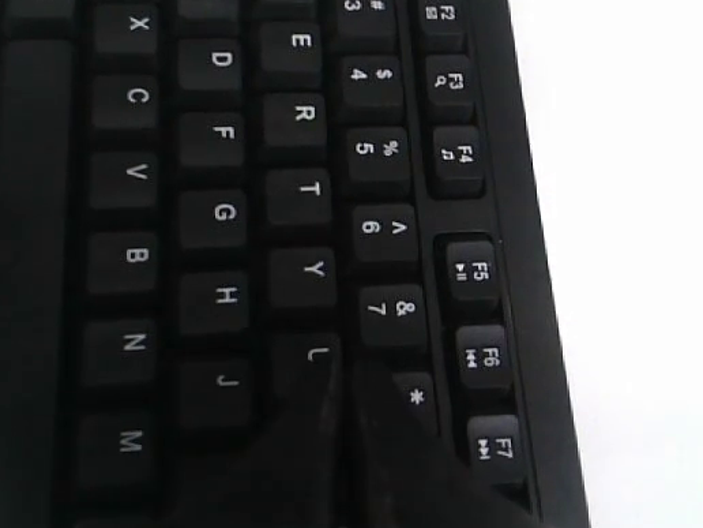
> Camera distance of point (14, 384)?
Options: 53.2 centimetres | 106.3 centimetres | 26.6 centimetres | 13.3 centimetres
13.3 centimetres
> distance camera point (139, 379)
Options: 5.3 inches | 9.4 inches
5.3 inches
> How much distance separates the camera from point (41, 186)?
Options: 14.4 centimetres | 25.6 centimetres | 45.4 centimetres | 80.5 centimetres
14.4 centimetres
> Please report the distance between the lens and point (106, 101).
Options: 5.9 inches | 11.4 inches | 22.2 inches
5.9 inches
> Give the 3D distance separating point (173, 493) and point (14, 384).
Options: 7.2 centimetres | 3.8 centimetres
3.8 centimetres
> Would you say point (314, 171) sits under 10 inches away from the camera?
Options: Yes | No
Yes
